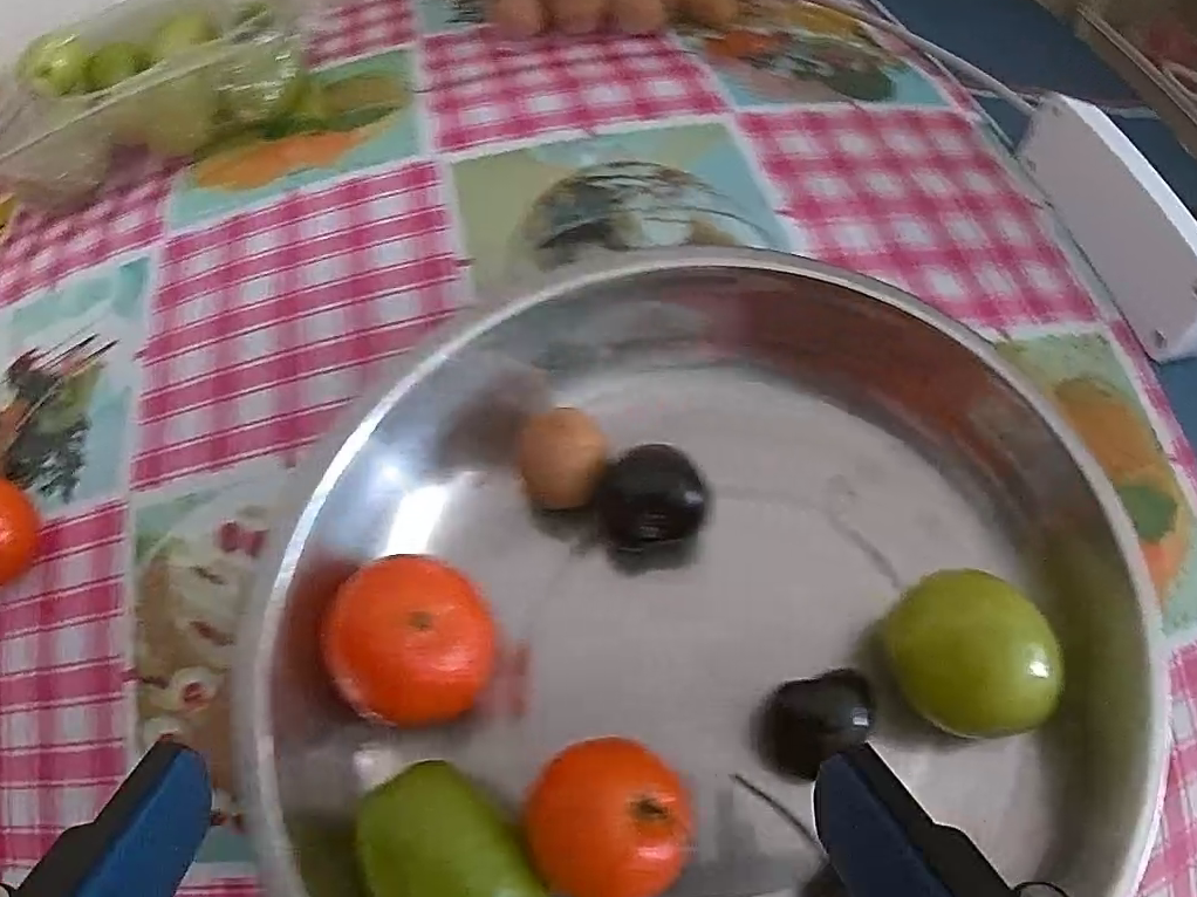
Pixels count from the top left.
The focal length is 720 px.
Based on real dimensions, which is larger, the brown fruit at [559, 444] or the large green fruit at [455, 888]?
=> the large green fruit
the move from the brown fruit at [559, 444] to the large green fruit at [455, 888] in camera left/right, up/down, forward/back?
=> left: 2.4 cm / down: 9.6 cm / back: 4.5 cm
